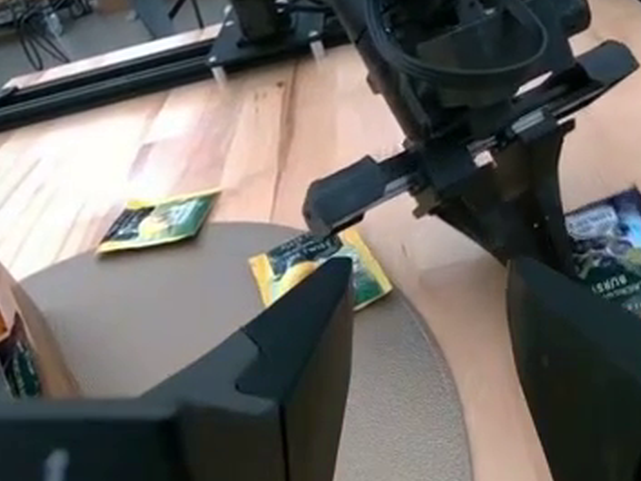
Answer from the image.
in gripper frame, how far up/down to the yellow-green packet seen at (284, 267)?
Shift 4.2 in down.
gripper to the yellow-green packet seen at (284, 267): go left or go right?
Left, judging by the image.
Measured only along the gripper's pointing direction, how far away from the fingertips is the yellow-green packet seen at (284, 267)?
8.1 in ahead.
